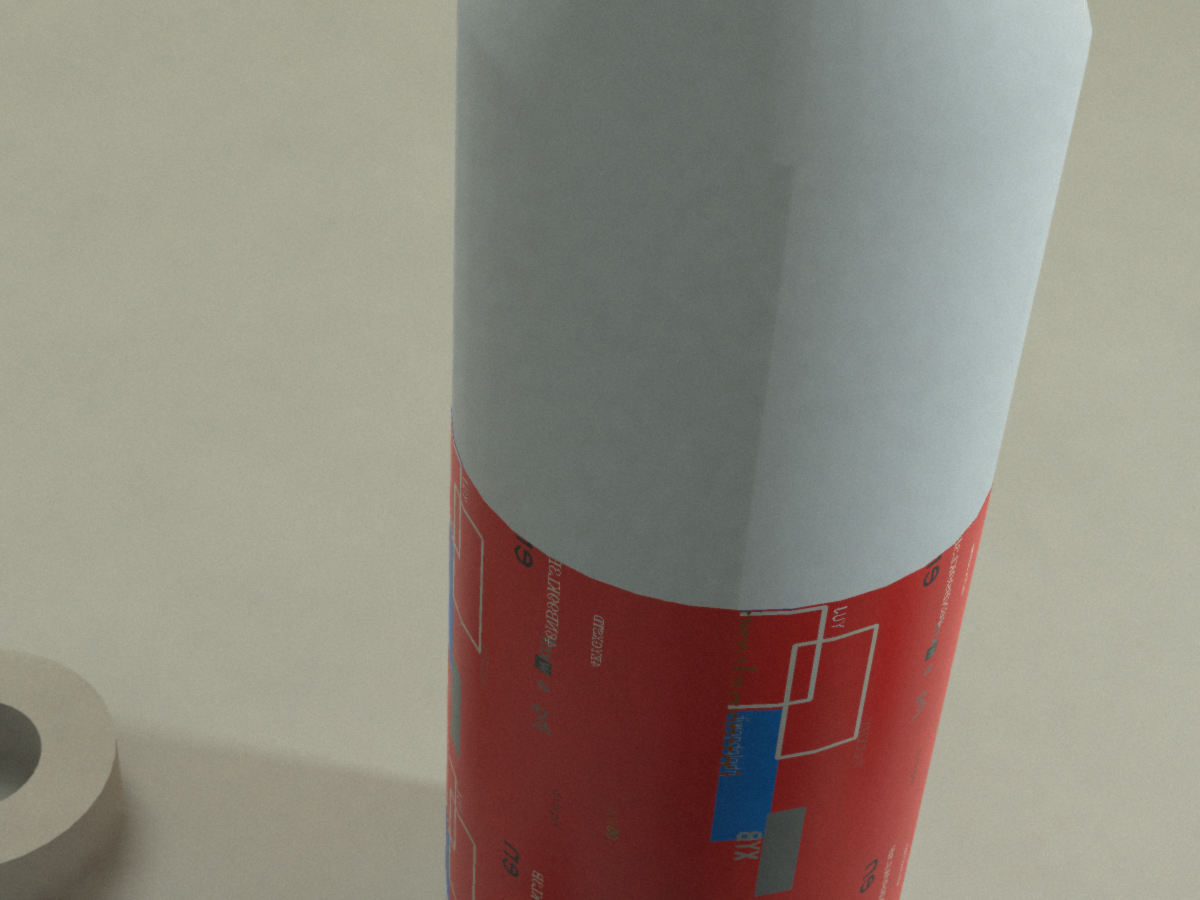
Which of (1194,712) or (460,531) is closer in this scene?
(460,531)

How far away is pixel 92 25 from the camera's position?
2.433 feet

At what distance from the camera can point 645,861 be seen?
36.5cm

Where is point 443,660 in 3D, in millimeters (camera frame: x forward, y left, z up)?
(529, 37, -50)

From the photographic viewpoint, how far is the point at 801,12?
0.271 meters

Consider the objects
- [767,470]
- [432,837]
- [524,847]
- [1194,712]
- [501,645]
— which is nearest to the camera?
[767,470]

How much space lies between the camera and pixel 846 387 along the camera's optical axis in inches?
11.83

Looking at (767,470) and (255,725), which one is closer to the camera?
(767,470)

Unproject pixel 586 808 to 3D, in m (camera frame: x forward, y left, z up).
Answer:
(0.362, 0.002, -0.058)

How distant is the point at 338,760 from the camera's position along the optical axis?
0.503m

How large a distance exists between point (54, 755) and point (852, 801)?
7.60 inches

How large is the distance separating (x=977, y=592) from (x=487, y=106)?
0.293m

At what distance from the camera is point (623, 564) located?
325 mm

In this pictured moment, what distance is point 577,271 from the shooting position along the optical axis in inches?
11.68

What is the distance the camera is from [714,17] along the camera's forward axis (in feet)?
0.895

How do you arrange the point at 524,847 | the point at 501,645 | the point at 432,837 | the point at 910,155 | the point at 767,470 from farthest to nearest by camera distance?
1. the point at 432,837
2. the point at 524,847
3. the point at 501,645
4. the point at 767,470
5. the point at 910,155

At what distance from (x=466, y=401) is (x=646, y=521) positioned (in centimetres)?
3.7

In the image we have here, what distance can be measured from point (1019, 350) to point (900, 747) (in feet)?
0.245

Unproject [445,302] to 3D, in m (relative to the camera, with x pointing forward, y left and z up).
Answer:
(0.636, 0.044, 0.042)

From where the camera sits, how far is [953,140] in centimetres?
28.0

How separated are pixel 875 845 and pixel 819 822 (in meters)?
0.021

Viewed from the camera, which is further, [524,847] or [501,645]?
[524,847]

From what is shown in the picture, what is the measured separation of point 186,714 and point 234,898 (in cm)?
5.5
